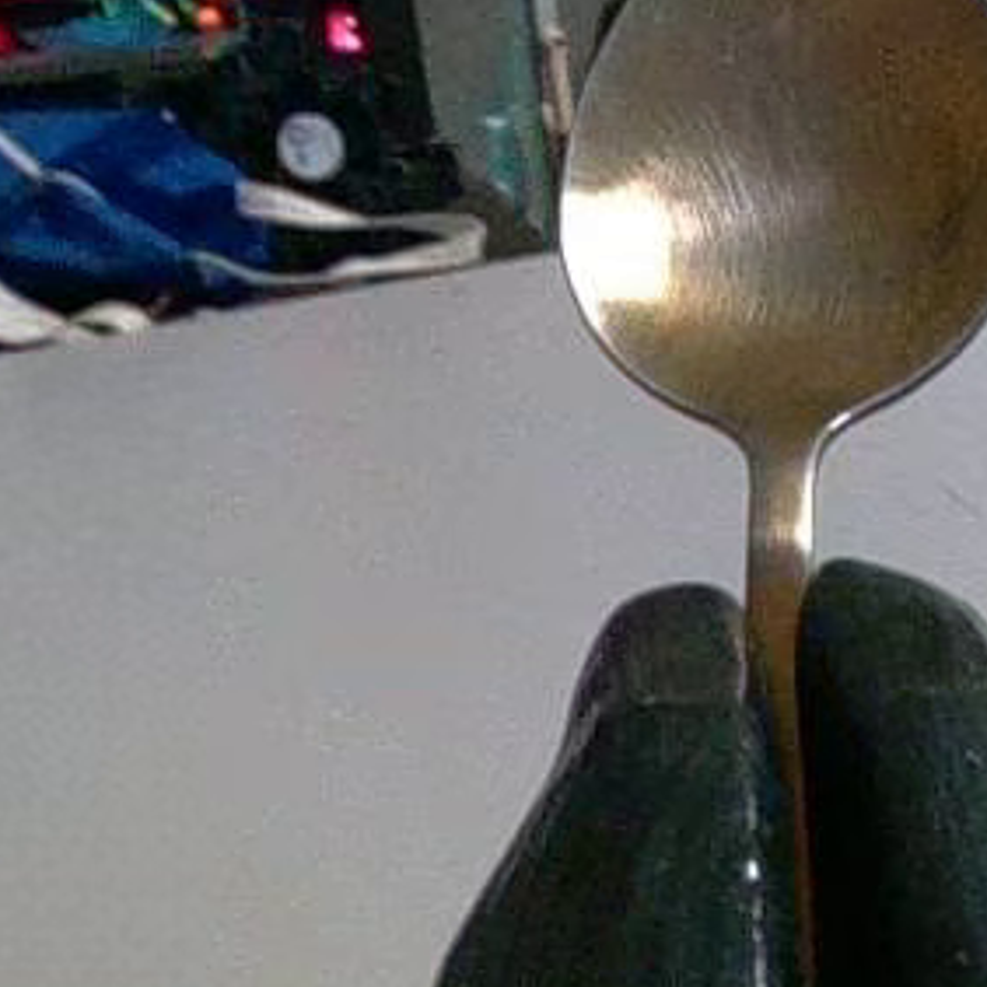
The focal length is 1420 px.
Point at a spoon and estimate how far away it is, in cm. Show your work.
Location: (799, 187)
Edges: (561, 249), (914, 383)
Size in pixels = √((914 - 561)² + (383 - 249)²) = 378 px
Real size ≈ 3.4 cm
Depth = focal length × real size / size in pixels = 1420 × 3.4 / 378 = 12.8 cm
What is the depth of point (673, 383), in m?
0.121
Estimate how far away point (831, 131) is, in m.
0.124
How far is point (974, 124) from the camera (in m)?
0.121
